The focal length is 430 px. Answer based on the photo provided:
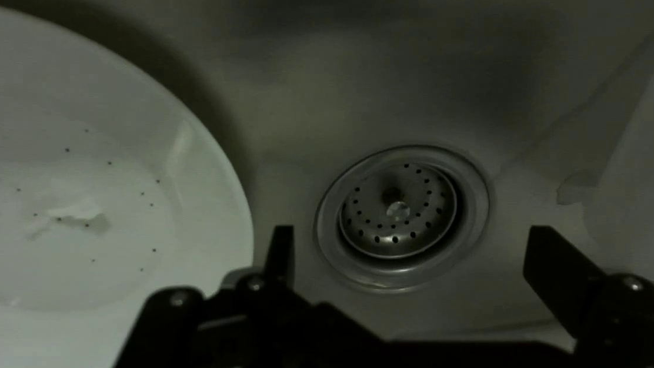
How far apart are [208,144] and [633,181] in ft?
0.702

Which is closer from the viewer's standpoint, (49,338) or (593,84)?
(593,84)

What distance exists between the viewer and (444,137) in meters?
0.246

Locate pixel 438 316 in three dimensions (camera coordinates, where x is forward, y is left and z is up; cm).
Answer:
(33.2, -8.6, -10.3)

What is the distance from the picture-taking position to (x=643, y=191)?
0.217m

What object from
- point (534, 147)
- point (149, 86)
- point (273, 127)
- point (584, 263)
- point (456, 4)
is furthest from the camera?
point (534, 147)

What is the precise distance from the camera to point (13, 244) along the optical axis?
0.779 ft

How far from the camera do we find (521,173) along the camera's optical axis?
264 mm

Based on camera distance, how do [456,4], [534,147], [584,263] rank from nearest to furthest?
1. [584,263]
2. [456,4]
3. [534,147]

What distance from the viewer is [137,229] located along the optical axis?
0.788ft

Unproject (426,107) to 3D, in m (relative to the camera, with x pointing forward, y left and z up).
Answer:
(0.234, -0.054, 0.041)

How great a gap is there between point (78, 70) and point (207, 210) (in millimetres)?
88

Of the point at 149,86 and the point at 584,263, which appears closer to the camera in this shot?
the point at 584,263

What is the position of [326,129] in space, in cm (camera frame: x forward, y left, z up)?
(23.6, 0.0, 3.0)

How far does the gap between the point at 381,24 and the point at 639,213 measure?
0.162 meters

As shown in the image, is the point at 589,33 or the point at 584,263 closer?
the point at 584,263

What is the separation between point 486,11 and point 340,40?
0.071 m

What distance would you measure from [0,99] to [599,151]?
31.5 centimetres

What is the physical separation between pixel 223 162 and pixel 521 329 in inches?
11.11

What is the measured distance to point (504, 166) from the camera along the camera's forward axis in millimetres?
260

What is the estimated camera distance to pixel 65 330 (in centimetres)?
27.4

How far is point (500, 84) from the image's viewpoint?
23.1 cm

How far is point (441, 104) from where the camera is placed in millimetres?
234
